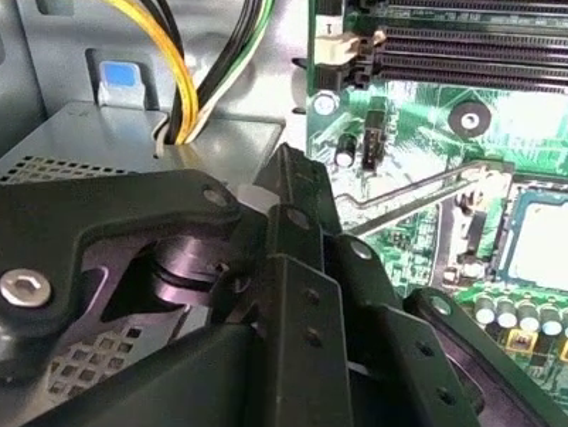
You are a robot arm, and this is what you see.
Which is closer to where the photo was taken from, pixel <461, 287> or pixel <550, 417>? Reply in plain English. Pixel <550, 417> is nearer.
Pixel <129, 168>: how much farther than pixel <414, 387> (mm)? Reply in plain English. Close to 90 mm.
If I'm looking through this camera, how far away is pixel <567, 253> (mm)? Reply in plain English. About 181 mm.
Compare pixel <14, 348> with pixel <565, 406>: which one is closer to the camera? Reply in plain English. That would be pixel <14, 348>.
Find the distance between pixel <565, 406> and pixel <414, 387>. Use mm. Reply in plain English. It comes to 180 mm.
how far between pixel <567, 253> and pixel <129, 168>
Use mm. Reply in plain English. approx 140 mm
